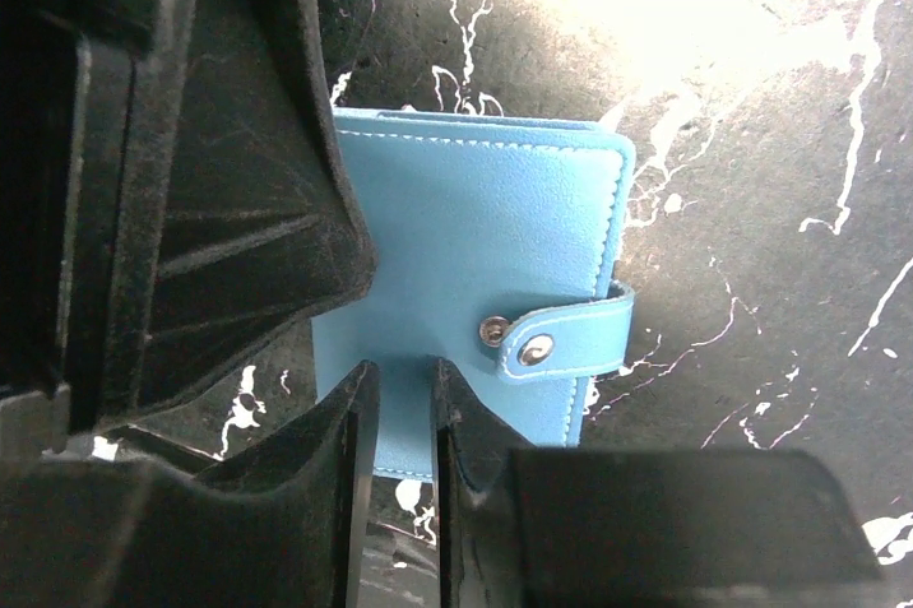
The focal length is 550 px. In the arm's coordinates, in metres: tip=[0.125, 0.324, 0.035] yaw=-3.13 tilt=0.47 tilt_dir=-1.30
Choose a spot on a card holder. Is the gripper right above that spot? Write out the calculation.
Card holder: pixel (489, 213)
Going straight down, the gripper lands at: (404, 364)
Gap right in the picture: about 0.022 m
Gap up in the picture: about 0.044 m
Picture right, in the arm's axes = (cos(yaw), sin(yaw)) = (cos(-3.13), sin(-3.13)) = (-1.000, -0.012)
Picture up, in the arm's axes = (-sin(yaw), cos(yaw)) = (0.012, -1.000)
Move = gap right * picture right + gap up * picture up = 0.022 * (-1.000, -0.012) + 0.044 * (0.012, -1.000) = (-0.021, -0.044) m
New position = tip + move = (0.125, 0.324) + (-0.021, -0.044) = (0.104, 0.280) m
Distance to move = sqrt((-0.021)^2 + (-0.044)^2) = 0.049 m
Lined up (within 0.02 m)? 0.049 >= 0.02, so no
